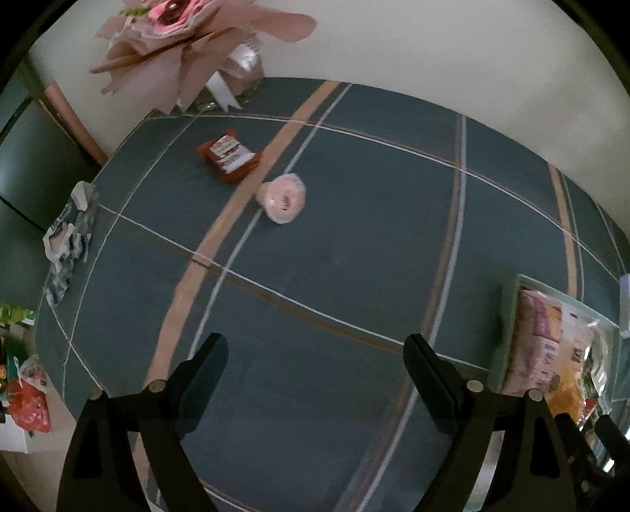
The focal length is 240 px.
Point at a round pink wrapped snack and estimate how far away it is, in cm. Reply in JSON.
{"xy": [284, 198], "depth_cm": 20.5}
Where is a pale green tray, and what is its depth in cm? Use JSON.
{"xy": [512, 315], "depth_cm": 16.2}
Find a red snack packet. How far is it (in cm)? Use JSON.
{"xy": [229, 158], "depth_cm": 22.9}
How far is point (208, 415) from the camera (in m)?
0.153
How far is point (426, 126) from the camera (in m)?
0.264
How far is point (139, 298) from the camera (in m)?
0.195
